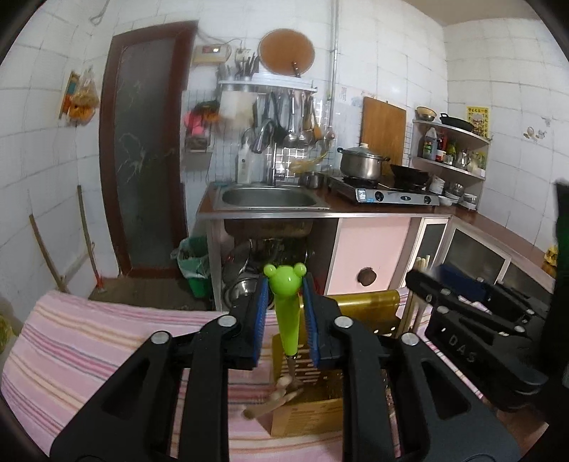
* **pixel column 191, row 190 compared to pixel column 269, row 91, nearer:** pixel column 269, row 91
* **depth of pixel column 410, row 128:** 4.9 ft
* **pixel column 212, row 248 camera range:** 2.9 ft
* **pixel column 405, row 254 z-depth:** 4.1 ft
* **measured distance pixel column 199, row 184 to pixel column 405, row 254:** 4.6 ft
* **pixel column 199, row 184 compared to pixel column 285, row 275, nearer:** pixel column 285, row 275
